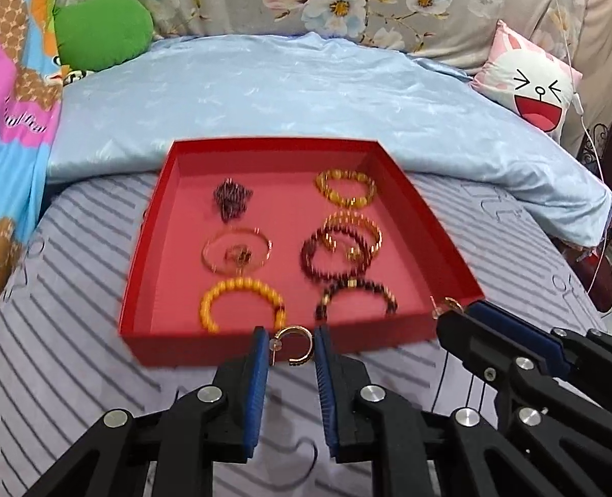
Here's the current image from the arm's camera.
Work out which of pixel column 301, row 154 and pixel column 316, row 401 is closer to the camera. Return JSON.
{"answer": "pixel column 316, row 401"}
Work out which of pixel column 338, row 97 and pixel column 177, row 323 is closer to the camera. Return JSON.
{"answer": "pixel column 177, row 323"}
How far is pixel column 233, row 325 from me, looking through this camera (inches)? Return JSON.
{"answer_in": 8.5}
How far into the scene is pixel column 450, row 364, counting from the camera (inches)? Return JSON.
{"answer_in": 8.3}
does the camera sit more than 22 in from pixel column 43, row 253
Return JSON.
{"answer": false}
